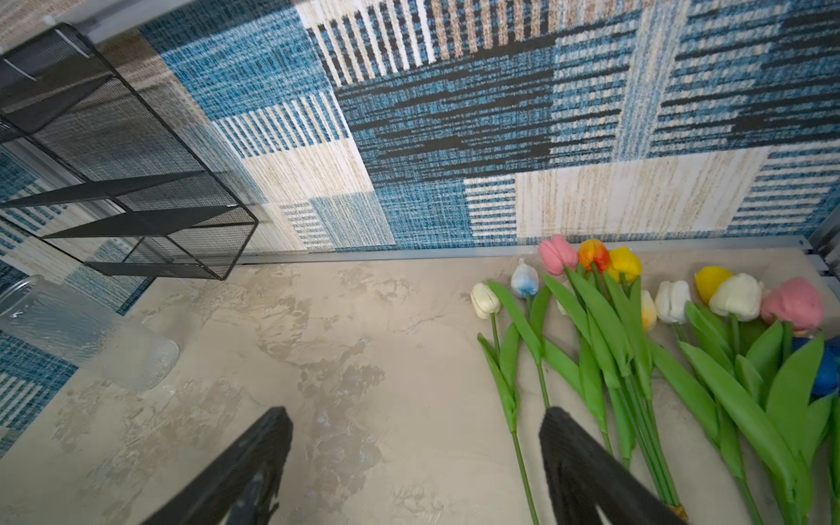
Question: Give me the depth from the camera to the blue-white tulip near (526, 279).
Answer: around 371 mm

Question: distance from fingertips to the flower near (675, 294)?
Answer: around 344 mm

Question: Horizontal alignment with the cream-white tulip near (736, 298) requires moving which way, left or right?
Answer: right

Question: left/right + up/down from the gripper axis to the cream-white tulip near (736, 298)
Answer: right 303 mm, down 67 mm

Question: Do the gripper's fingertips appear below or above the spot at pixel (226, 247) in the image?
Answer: below

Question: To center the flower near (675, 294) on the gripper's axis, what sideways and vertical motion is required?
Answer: right 273 mm, down 81 mm

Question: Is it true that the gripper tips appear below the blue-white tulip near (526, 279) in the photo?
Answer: yes

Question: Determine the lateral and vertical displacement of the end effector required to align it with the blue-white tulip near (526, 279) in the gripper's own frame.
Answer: right 143 mm, down 101 mm

